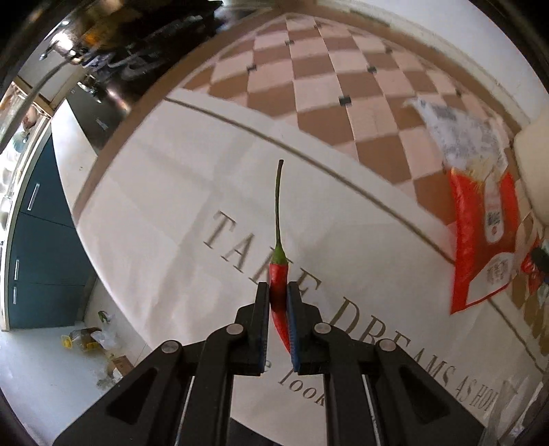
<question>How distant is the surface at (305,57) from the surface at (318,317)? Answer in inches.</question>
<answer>~11.1 inches</answer>
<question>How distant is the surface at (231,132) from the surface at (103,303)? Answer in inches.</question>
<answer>~59.5 inches</answer>
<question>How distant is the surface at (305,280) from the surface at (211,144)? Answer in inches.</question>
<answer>~5.7 inches</answer>
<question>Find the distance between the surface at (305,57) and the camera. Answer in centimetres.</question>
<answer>~19.3 centimetres</answer>
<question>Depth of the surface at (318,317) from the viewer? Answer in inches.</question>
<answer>~3.5 inches</answer>
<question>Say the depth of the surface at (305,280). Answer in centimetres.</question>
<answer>~14.3 centimetres</answer>
